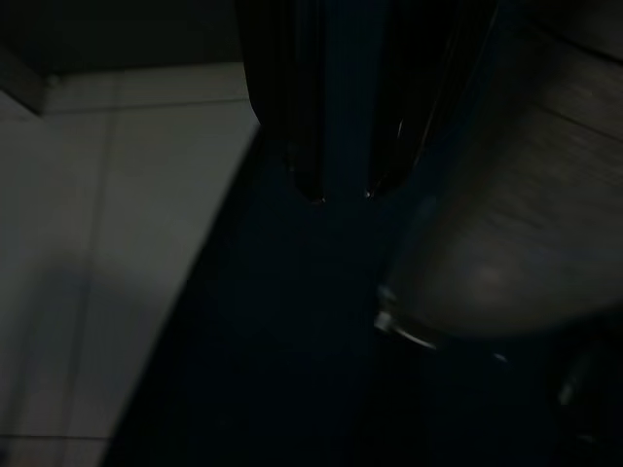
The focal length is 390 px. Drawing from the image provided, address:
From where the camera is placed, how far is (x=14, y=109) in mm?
776

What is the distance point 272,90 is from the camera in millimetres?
69

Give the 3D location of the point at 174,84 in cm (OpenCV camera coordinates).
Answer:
(-27.3, -31.0, 76.7)

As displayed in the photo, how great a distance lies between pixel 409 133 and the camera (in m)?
0.08

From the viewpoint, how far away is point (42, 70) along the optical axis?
0.81 metres

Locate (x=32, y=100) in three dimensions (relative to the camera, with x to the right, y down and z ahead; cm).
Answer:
(-56.4, -28.1, 77.4)

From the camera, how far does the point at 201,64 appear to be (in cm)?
79.7

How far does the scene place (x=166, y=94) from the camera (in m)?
0.76

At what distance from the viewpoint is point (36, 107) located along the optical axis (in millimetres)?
776

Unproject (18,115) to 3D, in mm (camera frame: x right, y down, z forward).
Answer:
(-593, -251, 773)

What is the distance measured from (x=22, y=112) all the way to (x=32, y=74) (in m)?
0.08

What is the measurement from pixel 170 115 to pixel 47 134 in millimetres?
250

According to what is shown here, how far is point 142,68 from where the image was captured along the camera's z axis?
2.619 feet

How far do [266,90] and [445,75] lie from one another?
0.03 m

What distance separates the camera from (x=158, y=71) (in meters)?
0.78

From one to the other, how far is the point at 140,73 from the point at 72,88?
0.459 feet

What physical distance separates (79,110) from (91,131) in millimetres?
61
